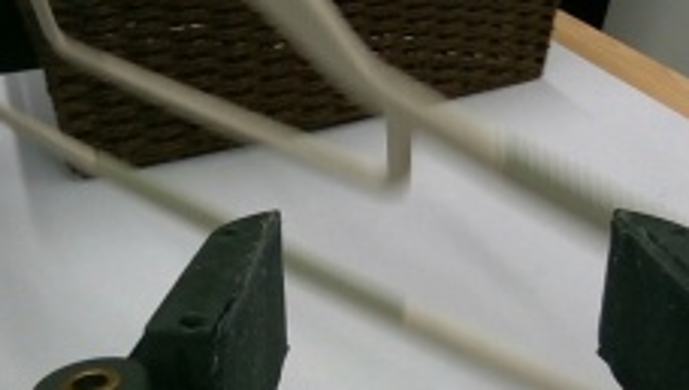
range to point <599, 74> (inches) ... 22
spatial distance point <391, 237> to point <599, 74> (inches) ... 11
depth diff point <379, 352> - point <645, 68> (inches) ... -11
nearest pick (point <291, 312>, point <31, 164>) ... point <291, 312>
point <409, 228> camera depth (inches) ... 15
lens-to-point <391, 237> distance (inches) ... 15
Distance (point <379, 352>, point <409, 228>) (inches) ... 4
